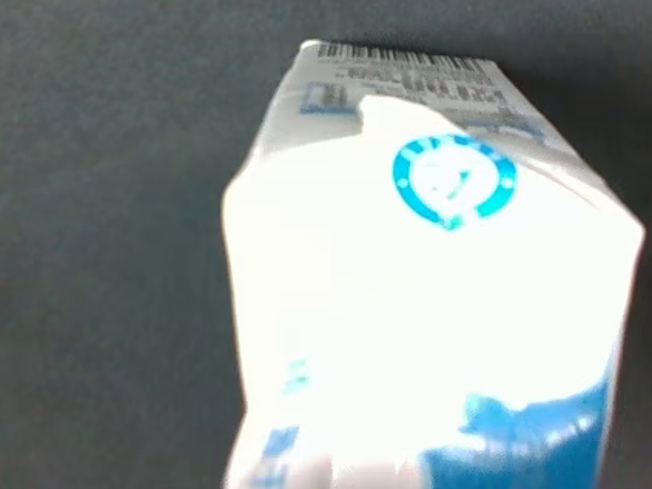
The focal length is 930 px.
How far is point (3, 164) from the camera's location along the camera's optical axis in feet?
0.674

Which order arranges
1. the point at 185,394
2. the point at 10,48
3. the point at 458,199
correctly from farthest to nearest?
the point at 185,394 > the point at 10,48 > the point at 458,199

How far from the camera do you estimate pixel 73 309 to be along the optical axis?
215mm

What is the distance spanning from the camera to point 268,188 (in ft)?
0.336

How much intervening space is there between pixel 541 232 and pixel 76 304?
140mm

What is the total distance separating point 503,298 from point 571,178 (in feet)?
0.050

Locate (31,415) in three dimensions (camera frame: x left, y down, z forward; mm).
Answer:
(69, 40, 224)

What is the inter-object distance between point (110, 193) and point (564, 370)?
0.425 ft

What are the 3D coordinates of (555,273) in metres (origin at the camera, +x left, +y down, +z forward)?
(-0.025, 0.003, 0.101)

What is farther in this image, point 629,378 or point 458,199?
point 629,378

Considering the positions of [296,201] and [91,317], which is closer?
[296,201]

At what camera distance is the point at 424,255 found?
0.333ft

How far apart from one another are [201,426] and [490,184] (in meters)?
0.139

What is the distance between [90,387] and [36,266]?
0.031m

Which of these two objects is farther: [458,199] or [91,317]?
[91,317]

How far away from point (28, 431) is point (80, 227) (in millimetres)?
53

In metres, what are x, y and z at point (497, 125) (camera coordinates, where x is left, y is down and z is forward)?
(-0.022, -0.015, 0.120)

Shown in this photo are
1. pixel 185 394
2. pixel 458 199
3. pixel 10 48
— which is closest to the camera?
pixel 458 199

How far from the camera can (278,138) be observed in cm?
11.1

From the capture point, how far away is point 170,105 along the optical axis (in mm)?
199

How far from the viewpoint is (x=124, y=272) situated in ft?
0.694

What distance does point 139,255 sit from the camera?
21.0 cm

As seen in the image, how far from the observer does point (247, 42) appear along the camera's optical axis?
19.4 cm
